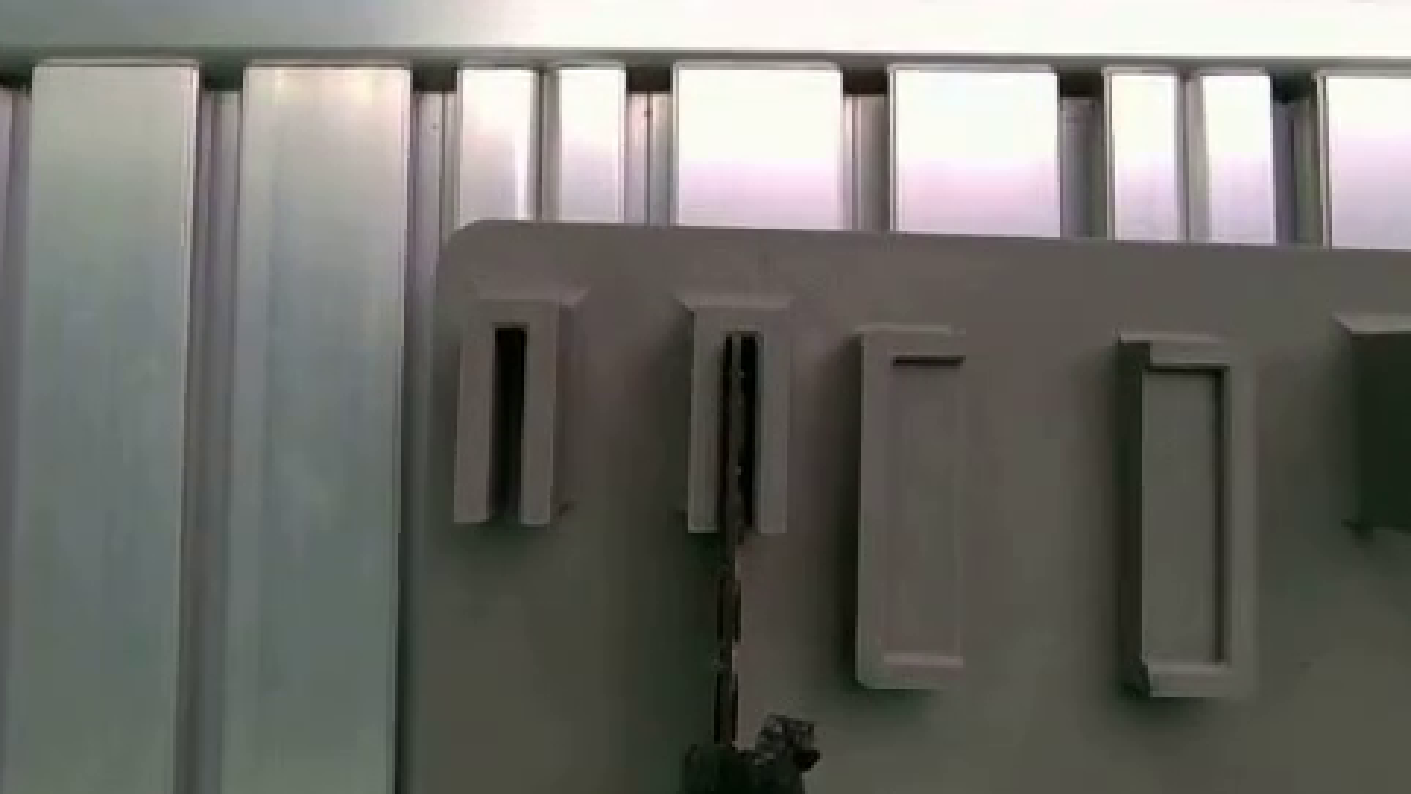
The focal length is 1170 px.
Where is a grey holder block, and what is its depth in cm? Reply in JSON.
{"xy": [1187, 391], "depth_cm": 19.2}
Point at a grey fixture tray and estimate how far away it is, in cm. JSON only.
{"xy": [1160, 581], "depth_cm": 19.0}
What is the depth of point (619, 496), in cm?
20.0
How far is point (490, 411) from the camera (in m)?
0.179
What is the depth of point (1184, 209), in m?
0.209
